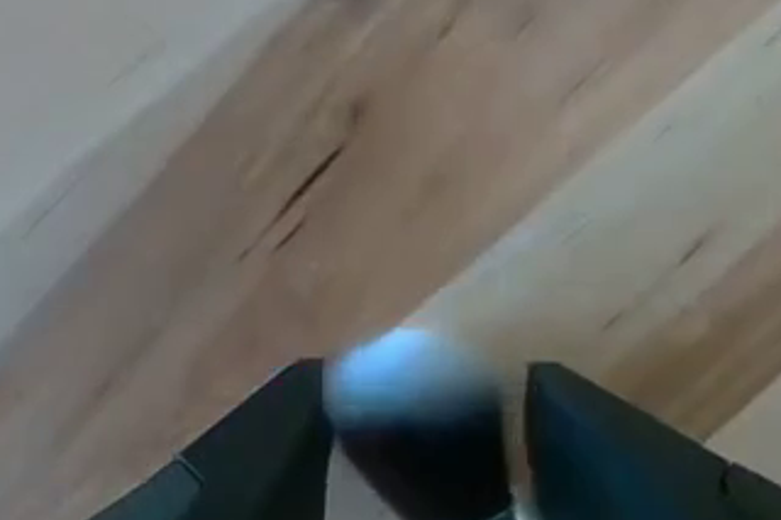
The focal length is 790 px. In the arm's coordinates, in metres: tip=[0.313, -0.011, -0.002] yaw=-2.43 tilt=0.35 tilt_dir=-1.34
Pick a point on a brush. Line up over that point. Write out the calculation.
Brush: pixel (418, 428)
Going straight down, the gripper lands at: (439, 403)
Gap right in the image ≈ -0.004 m
Gap up in the image ≈ -0.002 m
Image right, in the arm's axes = (cos(yaw), sin(yaw)) = (cos(-2.43), sin(-2.43)) = (-0.757, -0.653)
Image up, in the arm's axes = (-sin(yaw), cos(yaw)) = (0.653, -0.757)
Move = gap right × image right + gap up × image up = -0.004 × (-0.757, -0.653) + (-0.002) × (0.653, -0.757) = (0.002, 0.004) m
Goal = tip + move = (0.313, -0.011) + (0.002, 0.004) = (0.315, -0.007) m
Distance to move = √(0.002² + 0.004²) = 0.004 m
Lined up already (within 0.02 m)? 0.004 < 0.02, so yes
